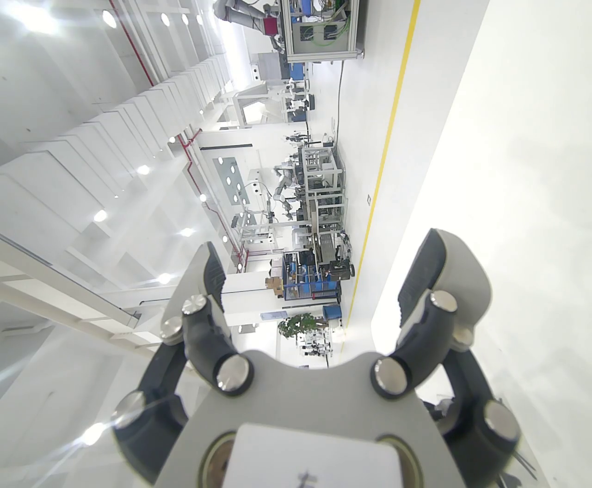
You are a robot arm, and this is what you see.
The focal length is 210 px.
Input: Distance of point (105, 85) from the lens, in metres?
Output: 4.377 m
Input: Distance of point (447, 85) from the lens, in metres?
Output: 1.238 m
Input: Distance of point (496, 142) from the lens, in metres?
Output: 0.247 m
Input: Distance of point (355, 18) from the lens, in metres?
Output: 2.204 m
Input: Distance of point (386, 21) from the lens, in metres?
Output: 1.868 m
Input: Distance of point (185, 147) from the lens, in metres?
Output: 6.086 m
